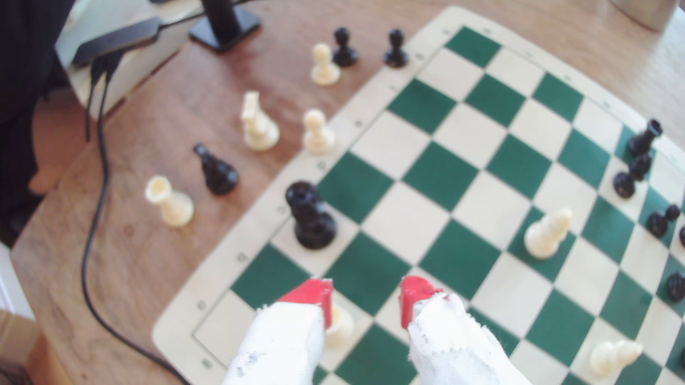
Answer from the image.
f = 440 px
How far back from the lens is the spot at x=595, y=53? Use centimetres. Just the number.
29.2

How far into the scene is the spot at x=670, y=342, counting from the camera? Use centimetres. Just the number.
20.1

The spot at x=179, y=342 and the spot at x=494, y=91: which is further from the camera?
spot at x=494, y=91

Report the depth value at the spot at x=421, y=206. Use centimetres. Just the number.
24.5

